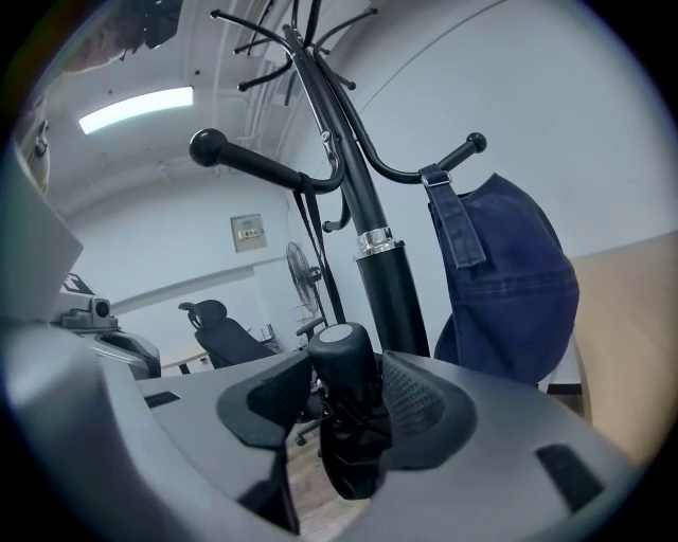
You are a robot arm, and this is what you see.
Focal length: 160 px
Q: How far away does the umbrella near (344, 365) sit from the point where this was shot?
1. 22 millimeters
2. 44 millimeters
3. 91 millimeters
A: 3
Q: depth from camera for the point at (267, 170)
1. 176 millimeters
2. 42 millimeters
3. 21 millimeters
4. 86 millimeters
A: 4
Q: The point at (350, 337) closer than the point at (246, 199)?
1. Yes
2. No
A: 1
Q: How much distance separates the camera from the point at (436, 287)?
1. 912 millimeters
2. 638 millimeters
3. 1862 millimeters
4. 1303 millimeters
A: 1
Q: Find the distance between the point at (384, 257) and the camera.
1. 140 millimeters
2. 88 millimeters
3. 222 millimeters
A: 1
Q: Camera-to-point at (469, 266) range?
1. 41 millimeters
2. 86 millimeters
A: 2
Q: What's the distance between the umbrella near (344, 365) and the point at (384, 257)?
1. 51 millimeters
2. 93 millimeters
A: 2
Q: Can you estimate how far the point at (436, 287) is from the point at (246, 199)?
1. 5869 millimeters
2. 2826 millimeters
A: 2
